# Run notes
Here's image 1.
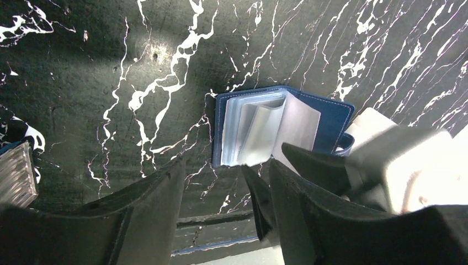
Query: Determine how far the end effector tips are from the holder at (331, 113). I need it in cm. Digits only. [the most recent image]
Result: 16.8
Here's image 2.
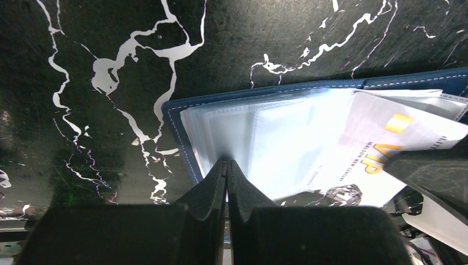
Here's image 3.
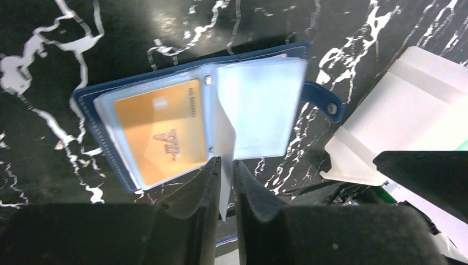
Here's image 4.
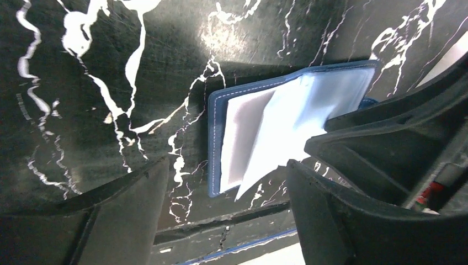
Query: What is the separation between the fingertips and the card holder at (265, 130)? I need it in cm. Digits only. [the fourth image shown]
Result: 5.4
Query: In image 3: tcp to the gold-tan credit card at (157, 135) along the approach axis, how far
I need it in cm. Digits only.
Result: 2.4
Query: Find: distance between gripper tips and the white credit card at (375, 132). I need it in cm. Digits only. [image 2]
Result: 8.6
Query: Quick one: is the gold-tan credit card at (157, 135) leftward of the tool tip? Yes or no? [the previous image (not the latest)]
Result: yes
